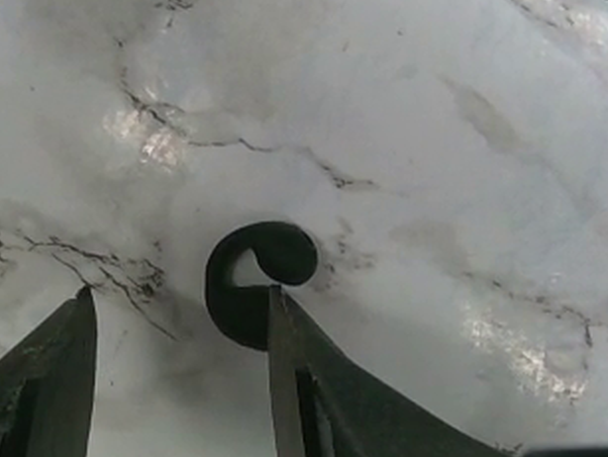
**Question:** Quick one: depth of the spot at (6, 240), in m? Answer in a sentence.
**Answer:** Seen from the camera, the spot at (6, 240) lies at a depth of 0.169 meters.

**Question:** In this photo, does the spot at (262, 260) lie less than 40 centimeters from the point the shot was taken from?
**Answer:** Yep

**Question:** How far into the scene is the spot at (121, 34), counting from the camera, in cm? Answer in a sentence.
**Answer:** Seen from the camera, the spot at (121, 34) lies at a depth of 15.4 centimeters.

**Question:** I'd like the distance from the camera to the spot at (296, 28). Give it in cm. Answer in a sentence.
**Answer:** The depth of the spot at (296, 28) is 15.2 centimeters.

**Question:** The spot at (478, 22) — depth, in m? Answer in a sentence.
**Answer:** From the viewpoint of this photo, the spot at (478, 22) is 0.150 meters away.

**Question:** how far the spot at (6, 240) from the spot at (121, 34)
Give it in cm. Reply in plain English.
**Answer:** Straight-line distance, the spot at (6, 240) to the spot at (121, 34): 5.4 centimeters.

